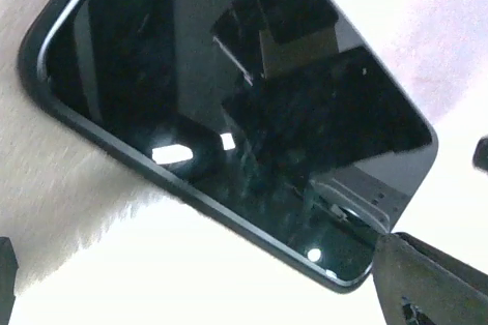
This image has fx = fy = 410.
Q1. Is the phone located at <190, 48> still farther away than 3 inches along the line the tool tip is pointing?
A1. nope

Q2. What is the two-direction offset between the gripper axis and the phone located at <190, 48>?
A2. 0.0 inches to the left, 1.6 inches up

